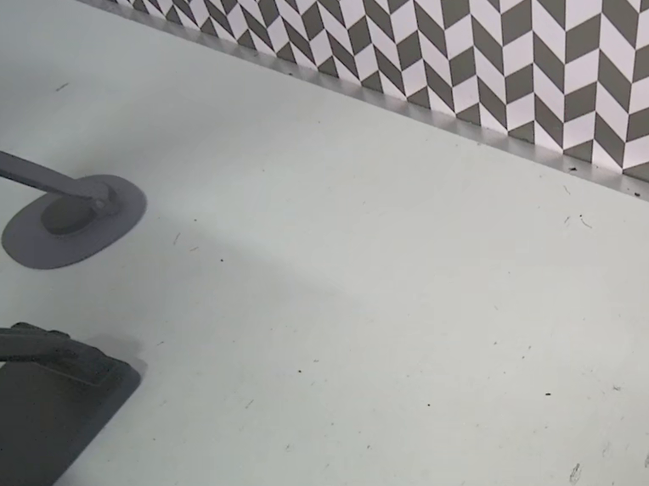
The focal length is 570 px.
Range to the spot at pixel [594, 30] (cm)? 35.9 cm
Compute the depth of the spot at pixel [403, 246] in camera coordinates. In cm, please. 37.9 cm
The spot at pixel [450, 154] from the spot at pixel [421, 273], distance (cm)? 11.6 cm
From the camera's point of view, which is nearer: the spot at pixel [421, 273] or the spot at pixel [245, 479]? The spot at pixel [245, 479]
